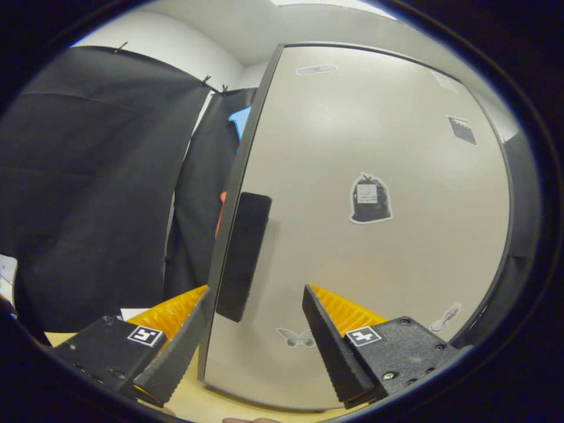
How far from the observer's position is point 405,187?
0.456ft

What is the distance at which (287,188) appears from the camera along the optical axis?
17.4cm

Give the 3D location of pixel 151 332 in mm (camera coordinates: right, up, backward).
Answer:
(-57, -64, -53)

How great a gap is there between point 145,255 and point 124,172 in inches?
18.16

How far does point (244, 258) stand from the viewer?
0.14 meters

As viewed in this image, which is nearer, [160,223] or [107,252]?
[107,252]

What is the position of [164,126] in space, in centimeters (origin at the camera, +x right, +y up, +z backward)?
(-52.5, 45.6, -66.3)

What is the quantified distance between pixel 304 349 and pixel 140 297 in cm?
100.1

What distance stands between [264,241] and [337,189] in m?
0.09

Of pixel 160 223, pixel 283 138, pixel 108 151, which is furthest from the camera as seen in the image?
pixel 160 223

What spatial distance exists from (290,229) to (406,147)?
0.14 metres

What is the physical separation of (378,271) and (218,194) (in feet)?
2.53

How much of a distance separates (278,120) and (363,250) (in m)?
0.17

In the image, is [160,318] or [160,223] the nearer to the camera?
[160,318]

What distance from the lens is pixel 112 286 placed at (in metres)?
0.55

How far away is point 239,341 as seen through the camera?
0.569 feet

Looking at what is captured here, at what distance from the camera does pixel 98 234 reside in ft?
1.65

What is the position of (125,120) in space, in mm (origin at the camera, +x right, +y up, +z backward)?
(-633, 449, -494)

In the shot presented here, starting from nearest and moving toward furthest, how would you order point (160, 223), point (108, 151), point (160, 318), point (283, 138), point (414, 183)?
point (160, 318), point (414, 183), point (283, 138), point (108, 151), point (160, 223)

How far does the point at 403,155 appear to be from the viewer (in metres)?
0.14

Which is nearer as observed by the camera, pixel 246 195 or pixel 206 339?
pixel 246 195

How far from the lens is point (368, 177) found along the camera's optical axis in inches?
5.95

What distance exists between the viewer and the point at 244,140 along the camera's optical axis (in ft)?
0.64
